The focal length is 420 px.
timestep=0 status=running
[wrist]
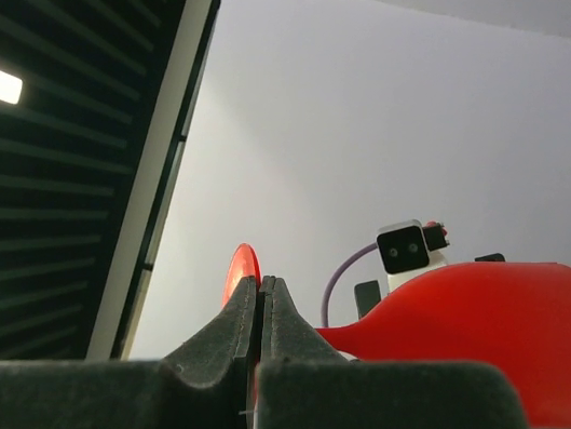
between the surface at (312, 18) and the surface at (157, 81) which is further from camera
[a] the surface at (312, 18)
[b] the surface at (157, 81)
b
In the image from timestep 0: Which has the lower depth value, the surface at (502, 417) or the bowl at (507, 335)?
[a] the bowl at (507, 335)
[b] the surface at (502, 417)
b
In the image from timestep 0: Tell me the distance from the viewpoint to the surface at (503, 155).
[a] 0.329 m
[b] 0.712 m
b
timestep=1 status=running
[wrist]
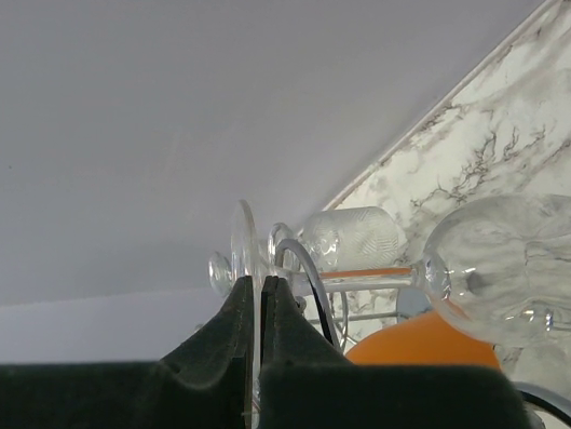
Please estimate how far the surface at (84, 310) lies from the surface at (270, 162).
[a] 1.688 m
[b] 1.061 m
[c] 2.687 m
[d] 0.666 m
d
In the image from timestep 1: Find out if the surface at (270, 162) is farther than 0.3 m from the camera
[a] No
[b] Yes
b
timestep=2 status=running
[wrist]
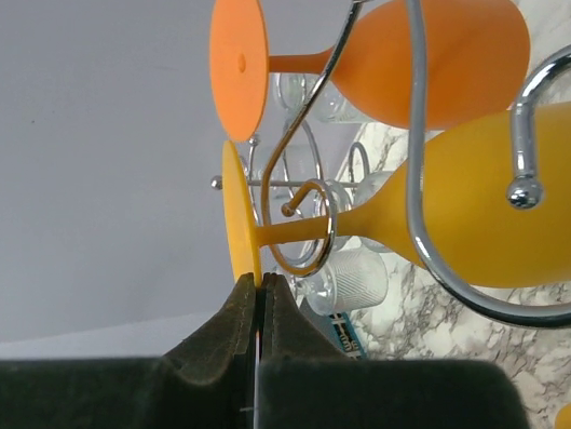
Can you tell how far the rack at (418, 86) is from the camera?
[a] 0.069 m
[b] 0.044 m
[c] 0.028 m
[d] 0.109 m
d
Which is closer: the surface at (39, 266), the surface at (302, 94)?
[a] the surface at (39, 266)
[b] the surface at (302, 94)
b
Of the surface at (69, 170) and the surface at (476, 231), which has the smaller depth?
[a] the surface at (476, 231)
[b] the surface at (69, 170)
a
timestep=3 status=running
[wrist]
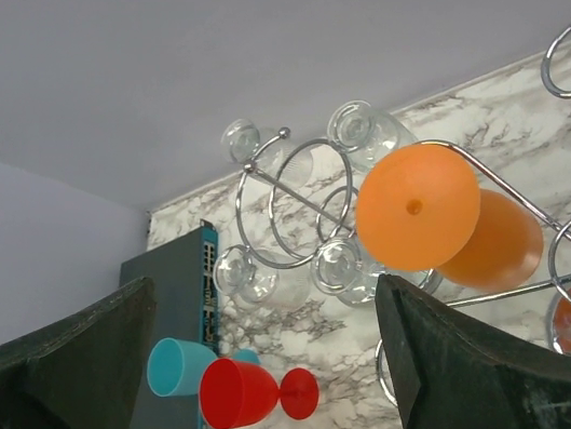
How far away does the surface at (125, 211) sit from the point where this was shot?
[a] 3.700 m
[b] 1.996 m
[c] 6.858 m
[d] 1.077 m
d
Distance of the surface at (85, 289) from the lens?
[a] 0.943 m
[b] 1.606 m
a
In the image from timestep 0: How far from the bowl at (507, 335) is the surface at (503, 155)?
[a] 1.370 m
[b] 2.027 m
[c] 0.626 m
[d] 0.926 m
c
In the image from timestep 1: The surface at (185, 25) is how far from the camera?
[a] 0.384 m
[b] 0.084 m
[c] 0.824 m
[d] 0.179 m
a
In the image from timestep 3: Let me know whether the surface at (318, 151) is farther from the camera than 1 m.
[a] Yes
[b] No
b
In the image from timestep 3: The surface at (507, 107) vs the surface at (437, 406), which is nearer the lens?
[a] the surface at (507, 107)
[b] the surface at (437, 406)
b
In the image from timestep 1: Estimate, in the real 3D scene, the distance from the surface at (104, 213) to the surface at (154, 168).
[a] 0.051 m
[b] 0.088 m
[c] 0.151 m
c
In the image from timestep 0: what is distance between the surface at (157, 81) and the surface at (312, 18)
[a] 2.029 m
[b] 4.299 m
a
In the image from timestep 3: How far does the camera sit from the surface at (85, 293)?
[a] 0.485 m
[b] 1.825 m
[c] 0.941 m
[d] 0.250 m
c
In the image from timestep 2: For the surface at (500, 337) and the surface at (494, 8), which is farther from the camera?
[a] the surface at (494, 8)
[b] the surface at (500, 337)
b
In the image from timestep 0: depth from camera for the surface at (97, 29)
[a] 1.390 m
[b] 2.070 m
b
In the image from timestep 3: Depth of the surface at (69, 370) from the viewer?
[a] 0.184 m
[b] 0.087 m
b
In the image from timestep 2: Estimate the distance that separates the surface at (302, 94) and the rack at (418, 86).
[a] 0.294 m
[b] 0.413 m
a
